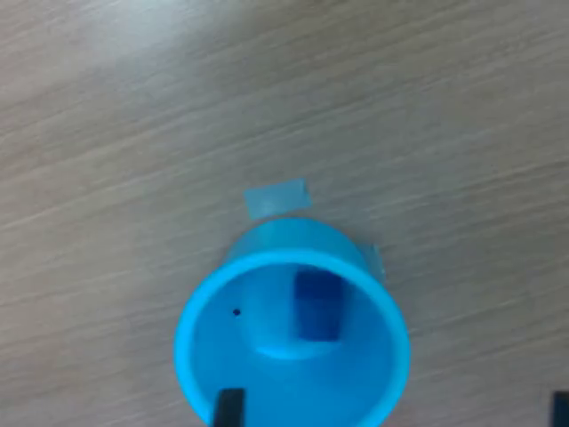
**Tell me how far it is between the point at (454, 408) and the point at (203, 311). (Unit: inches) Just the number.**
6.7

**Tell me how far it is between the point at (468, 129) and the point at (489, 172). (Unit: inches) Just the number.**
1.0

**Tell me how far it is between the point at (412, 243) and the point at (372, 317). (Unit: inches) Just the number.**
2.0

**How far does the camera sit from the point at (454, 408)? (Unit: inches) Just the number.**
12.7

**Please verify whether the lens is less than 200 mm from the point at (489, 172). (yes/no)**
no

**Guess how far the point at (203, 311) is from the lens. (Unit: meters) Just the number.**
0.248

